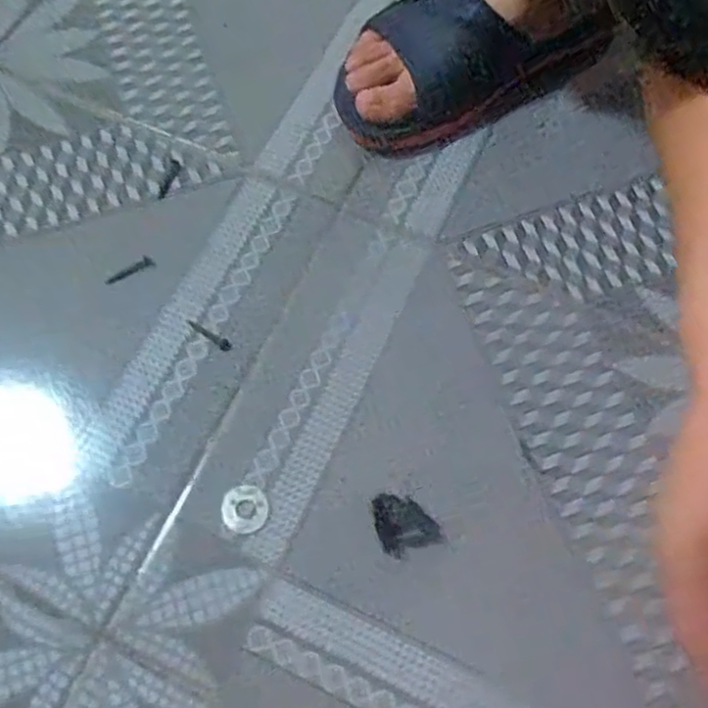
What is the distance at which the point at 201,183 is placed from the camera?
0.46m

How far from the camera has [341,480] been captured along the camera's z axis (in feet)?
1.28

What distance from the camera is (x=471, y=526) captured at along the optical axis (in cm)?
38.4

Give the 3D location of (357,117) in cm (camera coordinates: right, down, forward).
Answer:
(0.3, -16.6, 45.9)

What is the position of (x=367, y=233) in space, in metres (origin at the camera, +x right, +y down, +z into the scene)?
(0.009, -0.083, 0.450)

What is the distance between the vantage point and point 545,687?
0.35 m

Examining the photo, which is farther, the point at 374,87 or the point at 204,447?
the point at 374,87

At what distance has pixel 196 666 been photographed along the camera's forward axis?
355 millimetres

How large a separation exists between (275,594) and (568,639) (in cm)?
16.3

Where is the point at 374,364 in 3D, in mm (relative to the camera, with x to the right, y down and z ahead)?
(13, 7, 417)

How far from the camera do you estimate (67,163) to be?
46.6 centimetres

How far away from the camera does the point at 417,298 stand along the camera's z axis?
1.419 ft

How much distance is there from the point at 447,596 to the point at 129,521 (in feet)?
0.61

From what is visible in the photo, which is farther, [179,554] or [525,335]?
[525,335]

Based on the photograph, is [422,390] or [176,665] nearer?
[176,665]

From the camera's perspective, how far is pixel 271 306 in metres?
0.43

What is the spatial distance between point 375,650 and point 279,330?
19.7 cm

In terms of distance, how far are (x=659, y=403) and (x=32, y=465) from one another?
0.38 meters

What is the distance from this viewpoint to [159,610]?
0.36 metres

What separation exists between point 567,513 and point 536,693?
0.10 m

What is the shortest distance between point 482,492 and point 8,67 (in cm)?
45.7
